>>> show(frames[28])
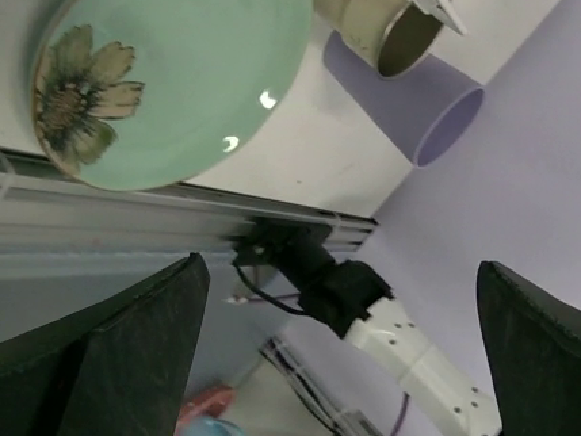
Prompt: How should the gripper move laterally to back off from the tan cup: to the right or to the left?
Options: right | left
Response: left

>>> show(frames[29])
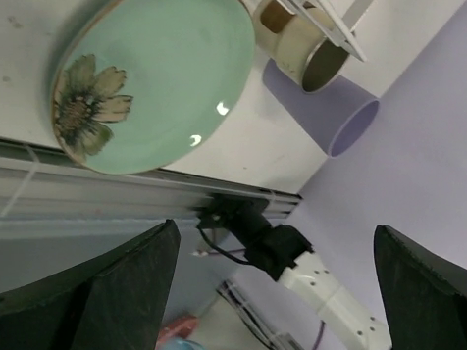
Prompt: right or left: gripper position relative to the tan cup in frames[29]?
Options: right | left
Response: left

